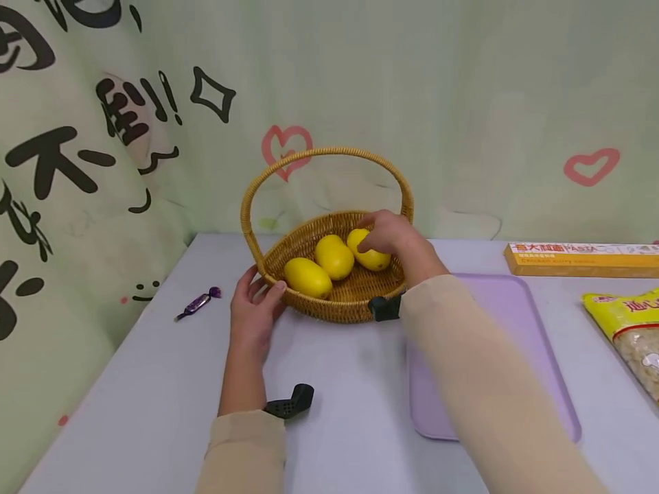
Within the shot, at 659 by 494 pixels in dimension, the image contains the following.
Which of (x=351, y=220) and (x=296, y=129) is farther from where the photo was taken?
(x=351, y=220)

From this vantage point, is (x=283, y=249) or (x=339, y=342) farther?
(x=283, y=249)

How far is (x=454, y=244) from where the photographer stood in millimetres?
666

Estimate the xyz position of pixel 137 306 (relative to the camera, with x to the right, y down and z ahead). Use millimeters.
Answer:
(-358, 124, 663)

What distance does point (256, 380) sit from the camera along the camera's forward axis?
0.450 meters

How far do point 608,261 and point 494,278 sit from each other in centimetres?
20.7

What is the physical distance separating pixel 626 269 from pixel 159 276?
0.858 m

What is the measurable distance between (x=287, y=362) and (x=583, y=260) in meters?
0.553

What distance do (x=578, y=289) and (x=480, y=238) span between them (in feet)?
0.665

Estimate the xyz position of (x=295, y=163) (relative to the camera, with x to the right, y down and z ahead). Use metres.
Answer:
(-0.062, -0.168, 0.618)

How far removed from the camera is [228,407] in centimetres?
41.5

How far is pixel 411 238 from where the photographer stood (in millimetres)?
408

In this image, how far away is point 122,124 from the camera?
567 millimetres

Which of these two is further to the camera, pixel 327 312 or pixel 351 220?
pixel 351 220

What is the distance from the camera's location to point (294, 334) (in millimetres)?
547

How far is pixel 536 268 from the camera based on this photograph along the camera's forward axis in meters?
0.584

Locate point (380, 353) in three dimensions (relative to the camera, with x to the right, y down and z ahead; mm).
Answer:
(77, 178, 498)

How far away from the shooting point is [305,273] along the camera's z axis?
0.562 meters

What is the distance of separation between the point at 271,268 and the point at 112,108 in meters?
0.366

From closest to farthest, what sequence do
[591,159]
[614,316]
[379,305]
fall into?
[379,305]
[614,316]
[591,159]

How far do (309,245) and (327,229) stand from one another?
0.051 m

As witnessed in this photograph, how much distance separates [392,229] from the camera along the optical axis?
0.437m

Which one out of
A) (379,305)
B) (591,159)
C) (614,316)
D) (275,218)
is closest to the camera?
(379,305)
